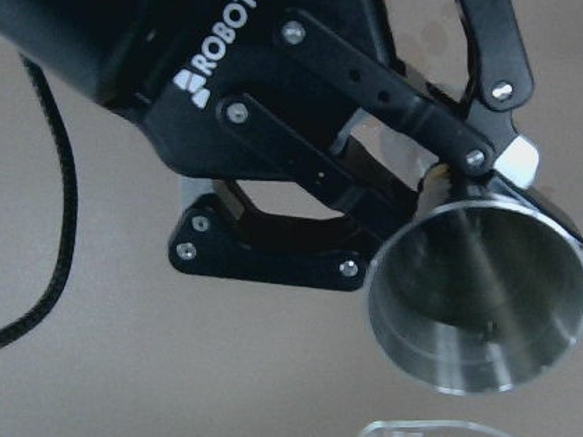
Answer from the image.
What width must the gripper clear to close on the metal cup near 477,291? Around 5.1 cm.
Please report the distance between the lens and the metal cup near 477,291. Around 17.4 cm.
